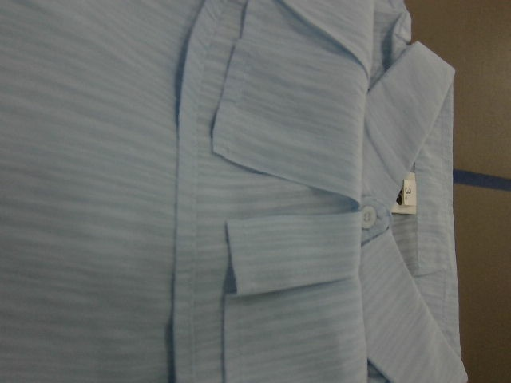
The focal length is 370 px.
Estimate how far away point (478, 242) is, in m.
0.255
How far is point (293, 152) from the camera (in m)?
0.175
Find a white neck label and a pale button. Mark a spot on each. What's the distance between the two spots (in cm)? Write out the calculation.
White neck label: at (407, 195), depth ≈ 21.8 cm
Pale button: at (370, 215), depth ≈ 20.0 cm
Gap across the image ≈ 3.0 cm
Depth gap = 21.8 - 20.0 = 1.8 cm
Straight-line distance = √(gap across the image² + depth gap²) = √(3.0² + 1.8²) = 3.5 cm
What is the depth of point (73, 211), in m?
0.123
